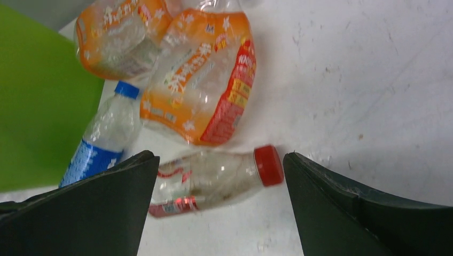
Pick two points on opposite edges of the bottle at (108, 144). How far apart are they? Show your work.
Physical size: about 5.7 cm
Opposite edges: (86, 129), (122, 153)
Size in pixels = sqrt((122 - 86)^2 + (153 - 129)^2) = 43 px
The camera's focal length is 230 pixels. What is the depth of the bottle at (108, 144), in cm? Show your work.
Depth = focal length * physical size / size in pixels = 230 * 5.7 / 43 = 30.5 cm
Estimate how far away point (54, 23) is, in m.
0.461
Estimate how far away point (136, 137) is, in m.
0.340
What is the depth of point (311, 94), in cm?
24.0
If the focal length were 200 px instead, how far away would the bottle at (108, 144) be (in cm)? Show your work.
Depth = focal length * physical size / size in pixels = 200 * 5.7 / 43 = 26.5 cm
